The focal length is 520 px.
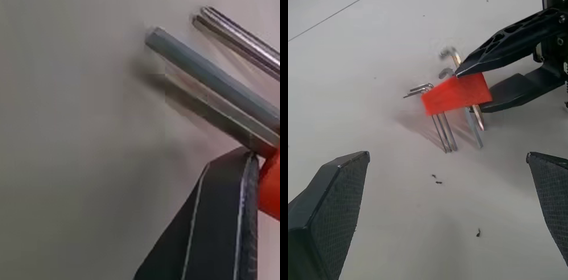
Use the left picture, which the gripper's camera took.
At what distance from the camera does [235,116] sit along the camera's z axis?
9.5cm

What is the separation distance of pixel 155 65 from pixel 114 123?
16 mm

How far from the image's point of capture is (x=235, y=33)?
115mm

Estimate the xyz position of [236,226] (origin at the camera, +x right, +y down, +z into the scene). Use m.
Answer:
(0.013, 0.012, 0.069)

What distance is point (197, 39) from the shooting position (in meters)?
0.113

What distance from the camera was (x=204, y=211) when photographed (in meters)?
0.073

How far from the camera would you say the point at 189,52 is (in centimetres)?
10.1

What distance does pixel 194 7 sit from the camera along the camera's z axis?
116 millimetres

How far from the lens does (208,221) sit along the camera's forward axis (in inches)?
2.79

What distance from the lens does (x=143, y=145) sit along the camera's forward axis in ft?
0.326

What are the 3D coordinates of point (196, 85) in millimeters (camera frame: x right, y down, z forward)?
(11, -11, 106)

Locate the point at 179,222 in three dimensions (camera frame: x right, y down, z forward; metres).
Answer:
(0.005, 0.011, 0.073)

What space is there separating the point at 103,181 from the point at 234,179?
23 mm

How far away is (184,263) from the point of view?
66 mm

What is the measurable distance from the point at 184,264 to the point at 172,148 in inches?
1.62
